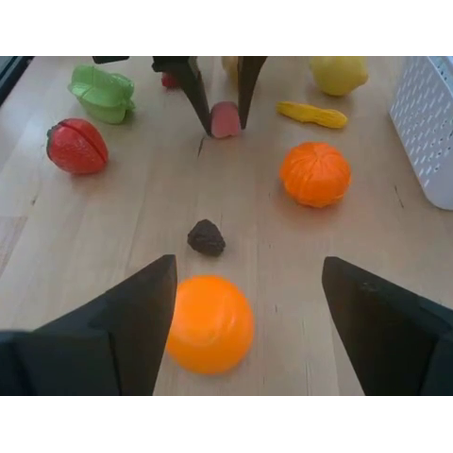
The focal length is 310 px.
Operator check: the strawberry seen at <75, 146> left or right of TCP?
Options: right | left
left
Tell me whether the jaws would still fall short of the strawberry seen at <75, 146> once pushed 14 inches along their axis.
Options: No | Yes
No
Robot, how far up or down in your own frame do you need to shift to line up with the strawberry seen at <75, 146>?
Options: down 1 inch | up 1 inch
up 1 inch
